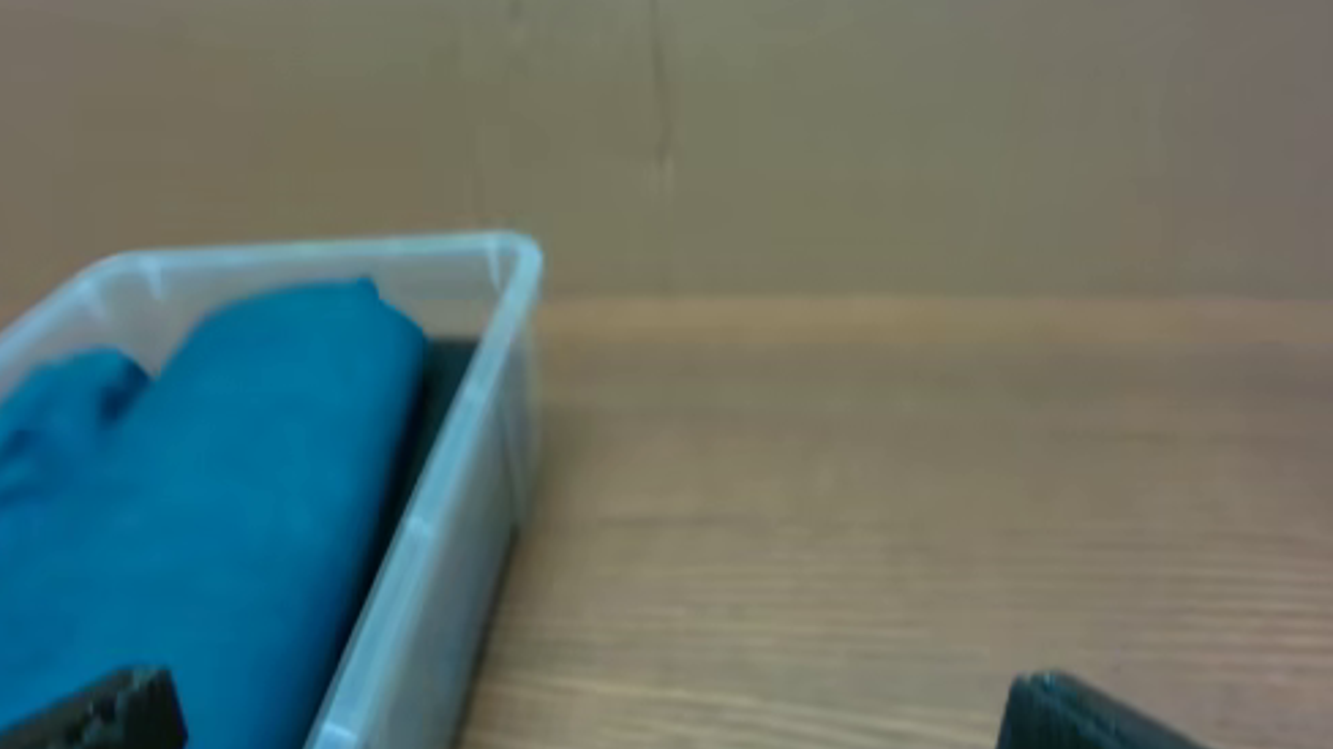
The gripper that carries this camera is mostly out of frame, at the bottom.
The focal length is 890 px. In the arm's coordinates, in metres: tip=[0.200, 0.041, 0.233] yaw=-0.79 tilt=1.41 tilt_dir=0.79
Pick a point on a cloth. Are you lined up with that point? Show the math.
Cloth: pixel (140, 532)
Where the gripper would land if lowered straight down: below the image
Error right in the image: about -0.172 m
Error up in the image: about 0.172 m
Image right, in the arm's axes = (cos(yaw), sin(yaw)) = (cos(-0.79), sin(-0.79)) = (0.704, -0.710)
Image up, in the arm's axes = (-sin(yaw), cos(yaw)) = (0.710, 0.704)
Move = error right * image right + error up * image up = -0.172 * (0.704, -0.710) + 0.172 * (0.710, 0.704) = (0.001, 0.243) m
New position = tip + move = (0.200, 0.041) + (0.001, 0.243) = (0.201, 0.284) m
Length of the move = sqrt(0.001^2 + 0.243^2) = 0.243 m
Lined up (within 0.02 m)? 0.243 >= 0.02, so no
